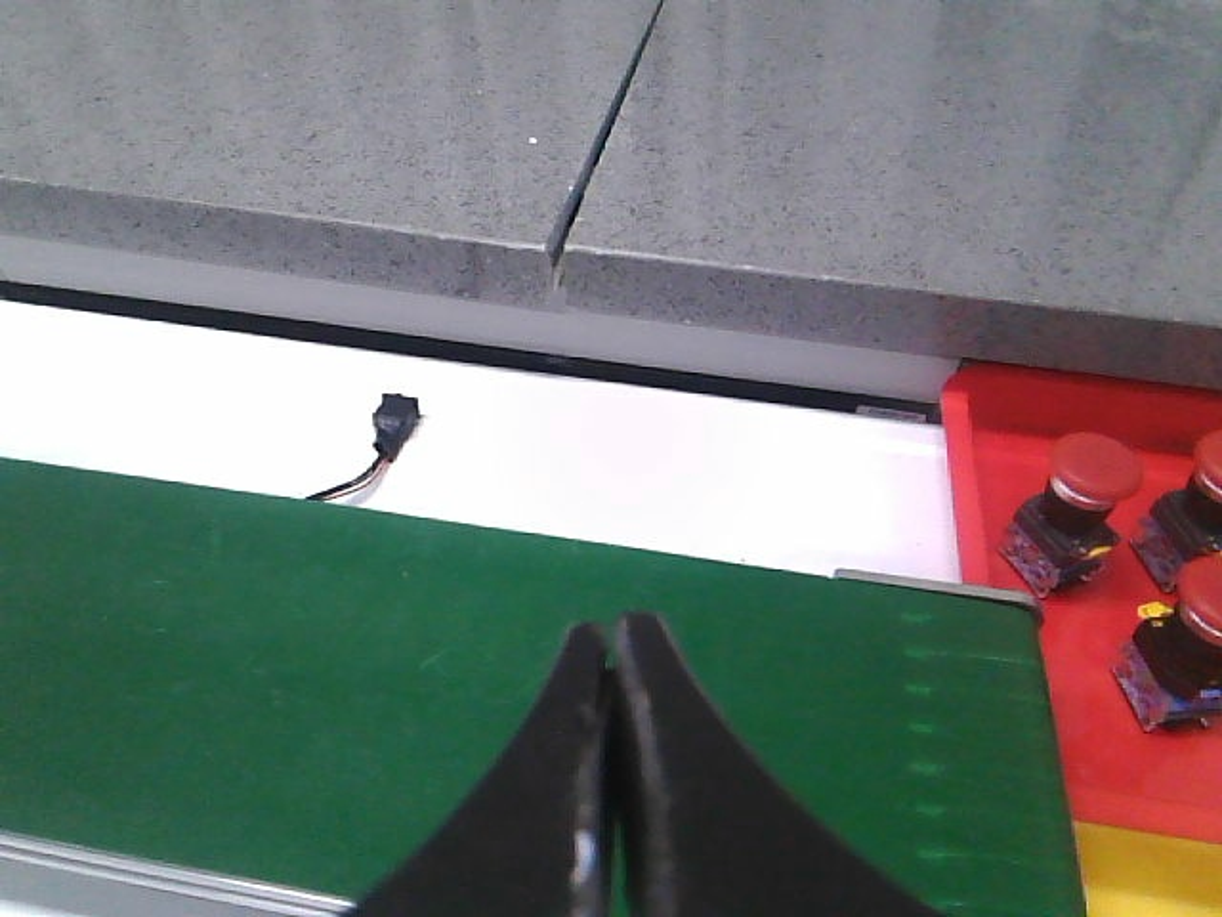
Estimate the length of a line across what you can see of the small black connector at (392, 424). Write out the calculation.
Actual span: about 3.6 cm
Edge pixels: (378, 454), (406, 397)
Span in the image = sqrt((406 - 378)^2 + (454 - 397)^2) = 64 px
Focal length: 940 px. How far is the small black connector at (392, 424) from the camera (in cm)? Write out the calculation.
Depth = focal length * actual span / span in the image = 940 * 3.6 / 64 = 52.9 cm
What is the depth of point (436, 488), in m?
0.495
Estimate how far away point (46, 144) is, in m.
0.552
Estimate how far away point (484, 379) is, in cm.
55.6
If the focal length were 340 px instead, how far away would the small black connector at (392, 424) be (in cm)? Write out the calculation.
Depth = focal length * actual span / span in the image = 340 * 3.6 / 64 = 19.1 cm
